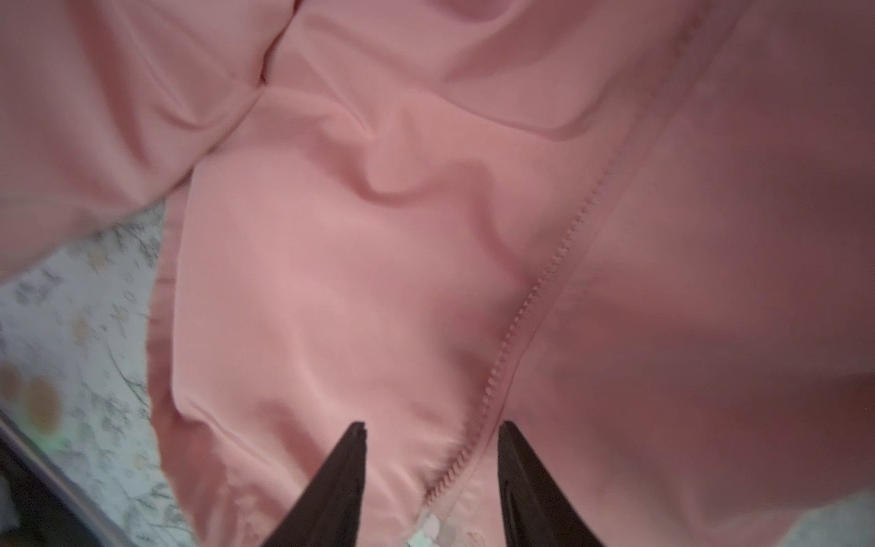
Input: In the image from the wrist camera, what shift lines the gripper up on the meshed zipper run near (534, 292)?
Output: right: 4.3 cm; up: 2.3 cm
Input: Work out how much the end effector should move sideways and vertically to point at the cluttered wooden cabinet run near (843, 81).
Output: cluttered wooden cabinet run not visible
